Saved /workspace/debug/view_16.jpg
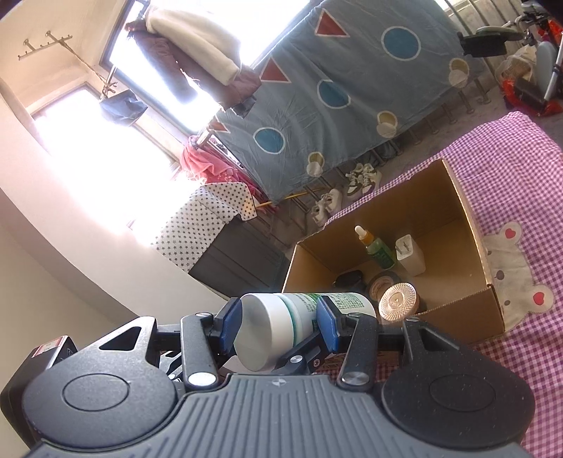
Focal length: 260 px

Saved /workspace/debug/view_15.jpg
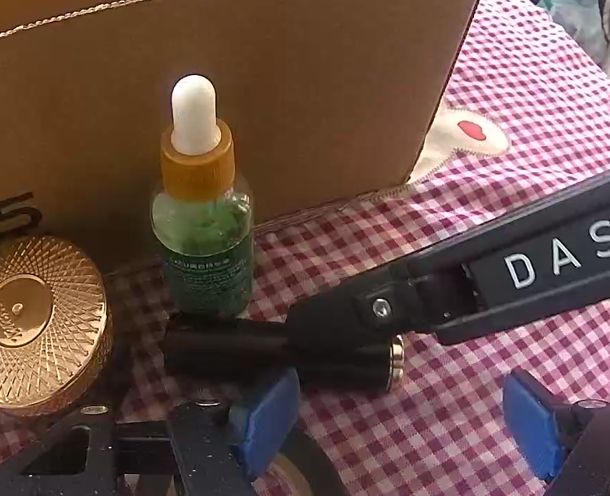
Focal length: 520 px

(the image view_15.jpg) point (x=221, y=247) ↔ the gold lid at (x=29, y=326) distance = 6.1 centimetres
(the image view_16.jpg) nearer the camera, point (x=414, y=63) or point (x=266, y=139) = Point (x=414, y=63)
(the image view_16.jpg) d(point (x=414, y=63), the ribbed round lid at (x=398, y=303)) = 136.7 centimetres
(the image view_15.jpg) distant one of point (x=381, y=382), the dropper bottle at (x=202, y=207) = Point (x=381, y=382)
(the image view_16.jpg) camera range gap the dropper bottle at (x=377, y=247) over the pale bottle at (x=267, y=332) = 25.9 centimetres
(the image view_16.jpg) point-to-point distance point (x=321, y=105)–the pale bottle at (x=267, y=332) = 152.3 centimetres
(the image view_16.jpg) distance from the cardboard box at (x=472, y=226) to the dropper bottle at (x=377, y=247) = 19.0 centimetres
